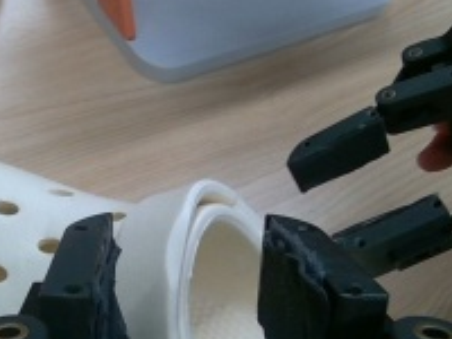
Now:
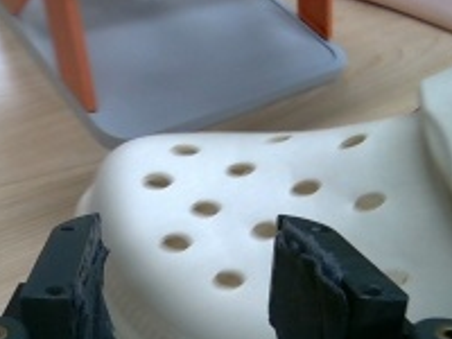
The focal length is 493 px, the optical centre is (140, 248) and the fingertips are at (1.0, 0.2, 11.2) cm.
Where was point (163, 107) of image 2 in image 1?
[198, 39]
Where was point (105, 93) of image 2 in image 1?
[144, 21]
